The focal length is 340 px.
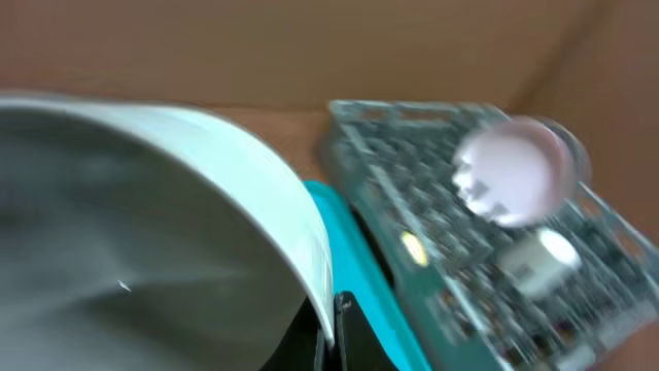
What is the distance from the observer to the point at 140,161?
112mm

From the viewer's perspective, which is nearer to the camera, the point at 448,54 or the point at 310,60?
the point at 310,60

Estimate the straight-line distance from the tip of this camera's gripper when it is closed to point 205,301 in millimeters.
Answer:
64

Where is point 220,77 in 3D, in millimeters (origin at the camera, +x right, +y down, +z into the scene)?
(-198, -196, 603)

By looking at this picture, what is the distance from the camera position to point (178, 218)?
12.7cm

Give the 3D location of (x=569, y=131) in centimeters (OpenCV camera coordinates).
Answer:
(68.7, -15.8, 95.1)

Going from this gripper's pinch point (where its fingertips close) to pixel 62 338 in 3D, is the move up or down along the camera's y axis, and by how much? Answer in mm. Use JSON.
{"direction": "down", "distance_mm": 22}

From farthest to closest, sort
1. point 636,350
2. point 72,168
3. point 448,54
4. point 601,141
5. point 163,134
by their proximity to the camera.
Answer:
point 601,141, point 448,54, point 636,350, point 72,168, point 163,134

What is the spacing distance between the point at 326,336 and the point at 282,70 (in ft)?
2.076

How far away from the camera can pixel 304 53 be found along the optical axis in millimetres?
631

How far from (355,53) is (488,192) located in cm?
37.4

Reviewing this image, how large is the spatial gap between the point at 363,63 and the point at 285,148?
25.5 cm

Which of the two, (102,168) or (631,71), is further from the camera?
(631,71)

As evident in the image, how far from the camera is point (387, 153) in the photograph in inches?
26.78

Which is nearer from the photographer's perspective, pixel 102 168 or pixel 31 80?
pixel 102 168

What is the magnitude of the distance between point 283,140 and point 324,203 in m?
0.165

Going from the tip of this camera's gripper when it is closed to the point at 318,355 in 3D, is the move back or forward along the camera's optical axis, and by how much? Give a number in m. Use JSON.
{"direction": "back", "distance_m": 0.033}

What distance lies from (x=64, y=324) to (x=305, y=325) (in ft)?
0.365

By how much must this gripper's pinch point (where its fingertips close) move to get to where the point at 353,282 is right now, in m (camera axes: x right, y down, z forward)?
(0.033, 0.100, 0.371)

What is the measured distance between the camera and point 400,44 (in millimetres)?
704

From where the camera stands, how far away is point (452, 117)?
769 millimetres

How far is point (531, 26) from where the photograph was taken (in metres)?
0.816

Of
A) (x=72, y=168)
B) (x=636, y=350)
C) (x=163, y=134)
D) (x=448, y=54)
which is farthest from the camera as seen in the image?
(x=448, y=54)

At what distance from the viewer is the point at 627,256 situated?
0.625 meters

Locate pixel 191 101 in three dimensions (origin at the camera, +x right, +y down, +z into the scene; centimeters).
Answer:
(-25.8, -15.7, 61.6)

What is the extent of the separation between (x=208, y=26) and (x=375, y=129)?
35.1 cm

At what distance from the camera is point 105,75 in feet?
1.727
